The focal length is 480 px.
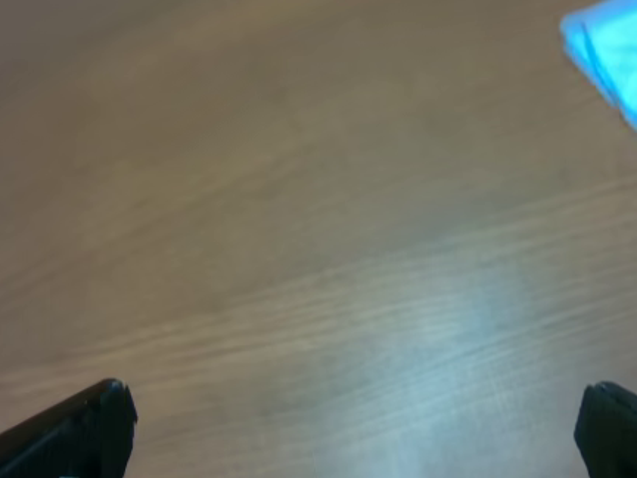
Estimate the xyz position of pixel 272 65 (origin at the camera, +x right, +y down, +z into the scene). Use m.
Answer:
(-0.045, -0.174, 0.481)

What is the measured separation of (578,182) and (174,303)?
322 mm

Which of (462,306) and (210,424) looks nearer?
(462,306)

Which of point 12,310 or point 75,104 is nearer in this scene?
point 12,310

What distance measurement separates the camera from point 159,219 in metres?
0.438

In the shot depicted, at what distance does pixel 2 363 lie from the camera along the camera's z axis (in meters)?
0.423

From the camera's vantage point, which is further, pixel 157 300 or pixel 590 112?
pixel 157 300

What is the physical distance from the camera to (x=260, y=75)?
18.89 inches

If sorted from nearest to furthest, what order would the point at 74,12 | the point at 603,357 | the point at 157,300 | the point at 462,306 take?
1. the point at 603,357
2. the point at 462,306
3. the point at 157,300
4. the point at 74,12

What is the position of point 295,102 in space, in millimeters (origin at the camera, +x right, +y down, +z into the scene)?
(-20, -128, 449)

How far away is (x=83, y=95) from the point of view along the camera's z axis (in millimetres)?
556

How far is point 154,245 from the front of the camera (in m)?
0.428

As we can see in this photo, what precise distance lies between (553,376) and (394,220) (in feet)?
0.504

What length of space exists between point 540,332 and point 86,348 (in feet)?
1.138

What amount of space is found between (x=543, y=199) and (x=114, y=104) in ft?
1.465

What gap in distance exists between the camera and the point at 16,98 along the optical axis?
0.594m

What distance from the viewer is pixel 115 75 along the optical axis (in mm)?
555

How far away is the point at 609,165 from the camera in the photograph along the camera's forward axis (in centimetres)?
32.7

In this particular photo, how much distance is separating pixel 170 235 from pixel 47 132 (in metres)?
0.237

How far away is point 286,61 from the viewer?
0.478 m

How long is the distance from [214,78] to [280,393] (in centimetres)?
32.8

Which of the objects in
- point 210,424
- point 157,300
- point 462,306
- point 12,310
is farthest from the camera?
point 12,310

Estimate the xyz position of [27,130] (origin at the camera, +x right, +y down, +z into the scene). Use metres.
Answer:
(-0.326, -0.122, 0.559)
